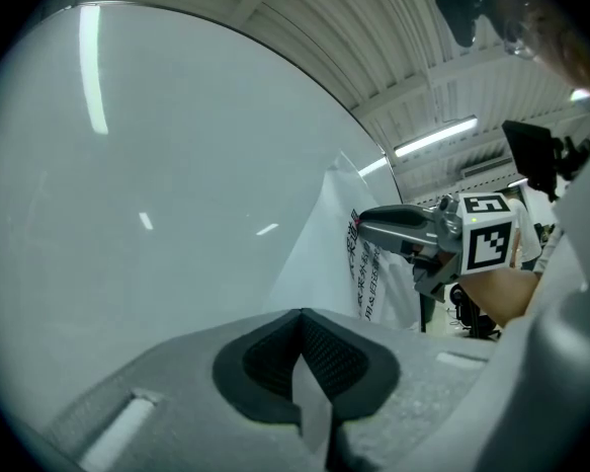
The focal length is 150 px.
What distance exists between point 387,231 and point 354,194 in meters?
0.087

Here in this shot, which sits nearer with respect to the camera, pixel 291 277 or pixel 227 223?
pixel 227 223

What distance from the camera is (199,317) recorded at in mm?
75

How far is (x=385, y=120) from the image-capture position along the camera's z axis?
5.034 ft

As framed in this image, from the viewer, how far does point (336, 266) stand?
158mm

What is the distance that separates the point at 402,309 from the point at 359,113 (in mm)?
1986

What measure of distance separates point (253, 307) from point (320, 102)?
0.387m

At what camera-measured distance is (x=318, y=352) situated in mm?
84

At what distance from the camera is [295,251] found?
0.427 feet

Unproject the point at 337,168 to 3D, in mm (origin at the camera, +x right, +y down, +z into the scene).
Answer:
(65, -105, 220)

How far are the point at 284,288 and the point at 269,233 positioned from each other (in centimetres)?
4.4

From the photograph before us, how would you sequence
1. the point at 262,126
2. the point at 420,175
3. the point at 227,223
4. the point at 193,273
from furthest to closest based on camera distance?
1. the point at 420,175
2. the point at 262,126
3. the point at 227,223
4. the point at 193,273

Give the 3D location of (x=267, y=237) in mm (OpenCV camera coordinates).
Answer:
(-21, 1, 118)

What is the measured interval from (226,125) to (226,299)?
143 millimetres

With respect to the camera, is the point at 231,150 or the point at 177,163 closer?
the point at 177,163

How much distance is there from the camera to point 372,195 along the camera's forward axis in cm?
29.9

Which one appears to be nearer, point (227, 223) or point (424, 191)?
point (227, 223)

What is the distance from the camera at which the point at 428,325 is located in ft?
5.395

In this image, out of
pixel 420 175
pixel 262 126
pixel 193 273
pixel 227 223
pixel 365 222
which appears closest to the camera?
pixel 193 273

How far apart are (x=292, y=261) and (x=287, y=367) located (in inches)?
3.14

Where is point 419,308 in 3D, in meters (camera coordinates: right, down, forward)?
(0.469, 0.275, 0.443)

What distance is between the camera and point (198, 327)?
73mm

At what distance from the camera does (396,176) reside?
105.31 inches
